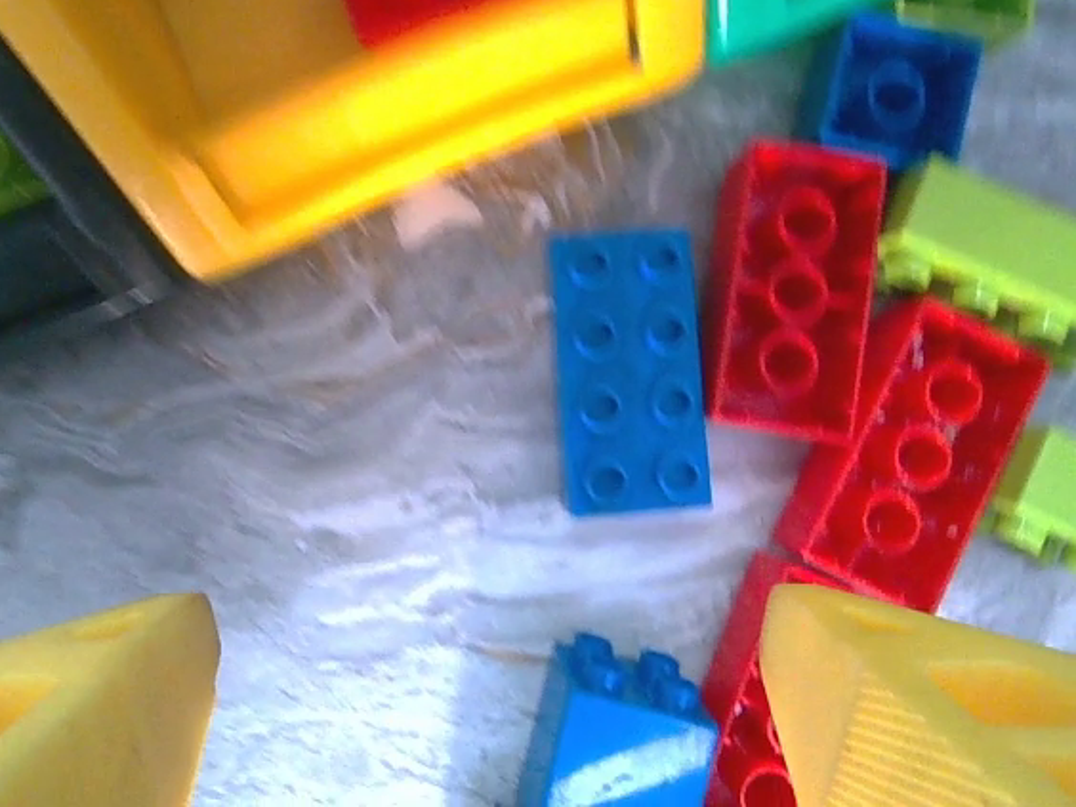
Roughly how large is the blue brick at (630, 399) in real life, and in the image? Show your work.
Real size: about 6.2 cm
Endpoints: (618, 232), (639, 510)
Size in the image = sqrt((639 - 618)^2 + (510 - 232)^2) = 279 px
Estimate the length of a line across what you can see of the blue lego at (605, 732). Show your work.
Real size: about 3.9 cm
Endpoints: (536, 715), (712, 760)
Size in the image = sqrt((712 - 536)^2 + (760 - 715)^2) = 182 px
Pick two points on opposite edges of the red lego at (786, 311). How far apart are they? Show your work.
Real size: about 6.4 cm
Endpoints: (770, 430), (810, 145)
Size in the image = sqrt((810 - 770)^2 + (430 - 145)^2) = 288 px
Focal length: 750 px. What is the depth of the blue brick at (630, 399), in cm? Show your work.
Depth = focal length * real size / size in the image = 750 * 6.2 / 279 = 16.7 cm
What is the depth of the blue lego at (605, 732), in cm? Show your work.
Depth = focal length * real size / size in the image = 750 * 3.9 / 182 = 16.1 cm
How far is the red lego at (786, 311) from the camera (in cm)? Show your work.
Depth = focal length * real size / size in the image = 750 * 6.4 / 288 = 16.7 cm
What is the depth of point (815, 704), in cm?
7.9
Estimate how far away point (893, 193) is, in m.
0.17
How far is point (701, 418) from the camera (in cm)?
16.8
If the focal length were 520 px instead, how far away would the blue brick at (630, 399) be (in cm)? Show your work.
Depth = focal length * real size / size in the image = 520 * 6.2 / 279 = 11.6 cm
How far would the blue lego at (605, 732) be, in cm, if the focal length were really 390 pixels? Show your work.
Depth = focal length * real size / size in the image = 390 * 3.9 / 182 = 8.4 cm
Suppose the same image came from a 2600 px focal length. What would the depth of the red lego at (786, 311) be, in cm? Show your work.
Depth = focal length * real size / size in the image = 2600 * 6.4 / 288 = 57.8 cm
